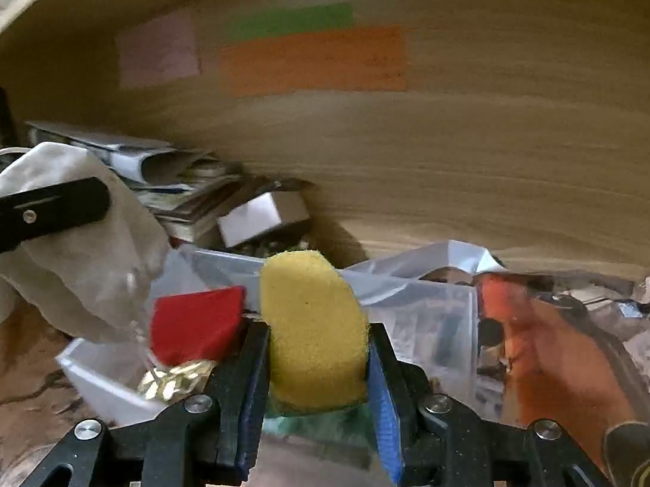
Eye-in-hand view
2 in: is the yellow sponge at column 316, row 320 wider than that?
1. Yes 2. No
2. No

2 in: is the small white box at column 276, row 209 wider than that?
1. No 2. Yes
1. No

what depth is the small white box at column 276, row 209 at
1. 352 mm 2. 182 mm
1. 352 mm

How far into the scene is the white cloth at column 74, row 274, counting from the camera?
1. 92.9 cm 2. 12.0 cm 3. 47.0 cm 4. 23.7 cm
2. 12.0 cm

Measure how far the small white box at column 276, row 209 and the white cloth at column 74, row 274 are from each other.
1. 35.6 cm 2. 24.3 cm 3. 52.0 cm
2. 24.3 cm

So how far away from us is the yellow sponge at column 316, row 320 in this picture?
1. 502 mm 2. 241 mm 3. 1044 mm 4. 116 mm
4. 116 mm

